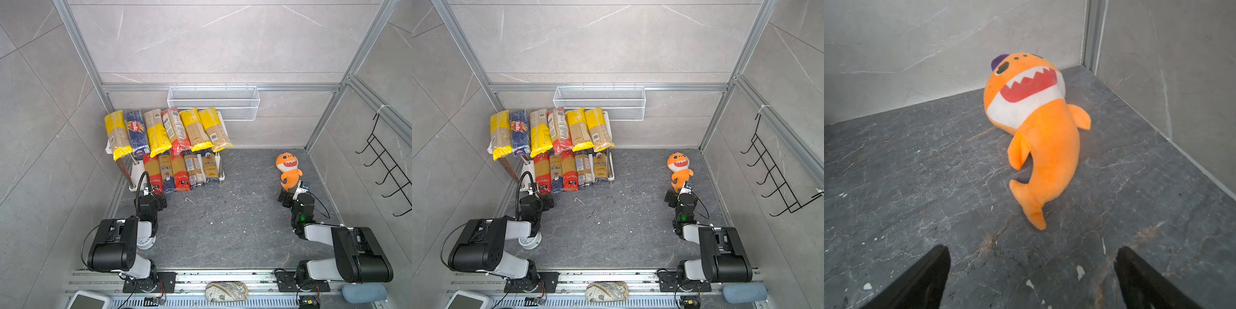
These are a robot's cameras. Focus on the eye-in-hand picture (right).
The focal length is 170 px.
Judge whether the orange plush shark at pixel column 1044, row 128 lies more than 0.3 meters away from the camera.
No
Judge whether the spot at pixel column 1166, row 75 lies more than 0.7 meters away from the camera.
No
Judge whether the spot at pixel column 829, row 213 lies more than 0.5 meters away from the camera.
No
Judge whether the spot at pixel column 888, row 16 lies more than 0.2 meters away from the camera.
Yes
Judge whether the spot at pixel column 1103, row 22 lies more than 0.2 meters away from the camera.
Yes
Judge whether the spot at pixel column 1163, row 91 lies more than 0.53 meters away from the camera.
No
